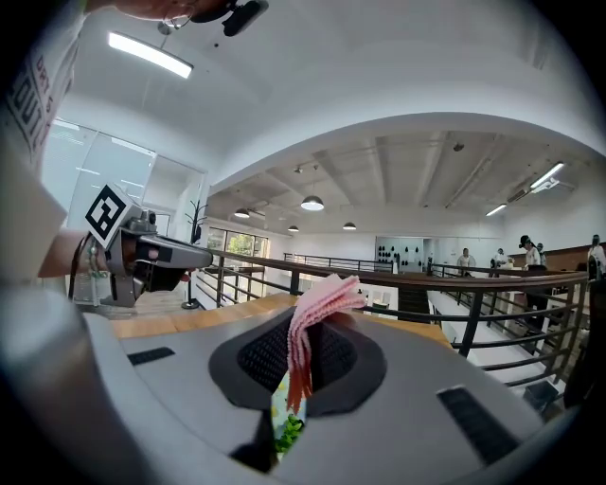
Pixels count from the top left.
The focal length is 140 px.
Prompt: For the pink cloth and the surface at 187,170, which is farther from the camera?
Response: Looking at the pink cloth and the surface at 187,170, the one further back is the surface at 187,170.

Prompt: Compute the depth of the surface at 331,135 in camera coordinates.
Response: The surface at 331,135 appears at a camera distance of 1.09 meters.

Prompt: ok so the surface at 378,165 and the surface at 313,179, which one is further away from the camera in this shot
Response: Measured from the camera, the farther of the surface at 378,165 and the surface at 313,179 is the surface at 313,179.

